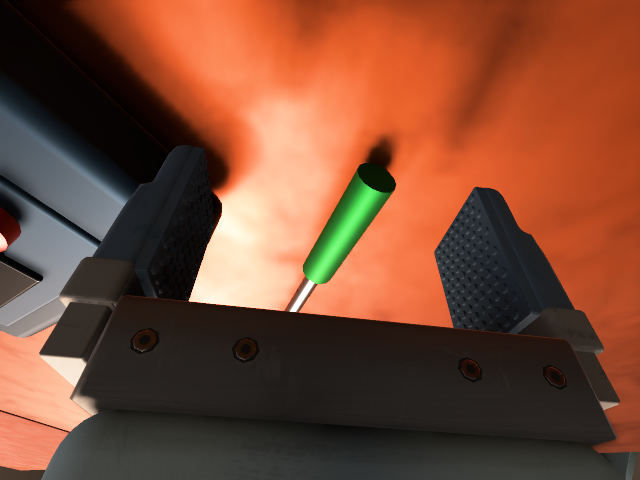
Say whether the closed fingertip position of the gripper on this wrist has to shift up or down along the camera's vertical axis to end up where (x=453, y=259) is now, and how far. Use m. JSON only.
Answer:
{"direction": "down", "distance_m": 0.020}

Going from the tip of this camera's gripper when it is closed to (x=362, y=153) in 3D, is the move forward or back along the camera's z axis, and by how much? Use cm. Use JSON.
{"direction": "forward", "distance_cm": 3.0}

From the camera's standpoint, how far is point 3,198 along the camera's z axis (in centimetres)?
13.9

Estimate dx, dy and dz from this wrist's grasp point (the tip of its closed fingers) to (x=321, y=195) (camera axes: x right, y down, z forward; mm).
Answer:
(-5, -11, 51)

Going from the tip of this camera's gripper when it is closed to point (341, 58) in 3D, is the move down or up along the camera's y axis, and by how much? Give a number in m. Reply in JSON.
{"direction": "up", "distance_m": 0.058}

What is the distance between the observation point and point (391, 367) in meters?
0.063

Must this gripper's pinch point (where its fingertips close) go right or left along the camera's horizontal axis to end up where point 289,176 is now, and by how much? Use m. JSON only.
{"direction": "left", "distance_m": 0.022}

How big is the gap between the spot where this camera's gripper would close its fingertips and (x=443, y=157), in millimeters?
64

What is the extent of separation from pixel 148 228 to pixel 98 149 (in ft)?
0.227

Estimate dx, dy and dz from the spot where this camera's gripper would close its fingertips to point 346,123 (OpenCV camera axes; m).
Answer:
(0.006, -0.039, 0.020)

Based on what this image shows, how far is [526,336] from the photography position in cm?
7.3

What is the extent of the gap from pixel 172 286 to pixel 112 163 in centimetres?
7.0

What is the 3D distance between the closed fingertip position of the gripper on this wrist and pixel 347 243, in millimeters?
48

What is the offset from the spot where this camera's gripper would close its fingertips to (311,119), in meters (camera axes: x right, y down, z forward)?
(-0.010, -0.041, 0.020)

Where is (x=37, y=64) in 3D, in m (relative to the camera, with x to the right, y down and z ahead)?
(-0.101, -0.063, 0.120)

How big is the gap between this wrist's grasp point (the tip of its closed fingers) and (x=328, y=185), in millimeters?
48

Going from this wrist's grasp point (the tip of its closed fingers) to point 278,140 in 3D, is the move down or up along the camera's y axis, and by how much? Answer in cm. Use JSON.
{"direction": "up", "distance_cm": 3.5}

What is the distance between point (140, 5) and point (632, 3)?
0.171 m

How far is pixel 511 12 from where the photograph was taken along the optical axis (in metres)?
0.115

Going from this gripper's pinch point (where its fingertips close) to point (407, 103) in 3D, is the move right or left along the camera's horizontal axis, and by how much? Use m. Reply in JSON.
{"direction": "right", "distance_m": 0.031}
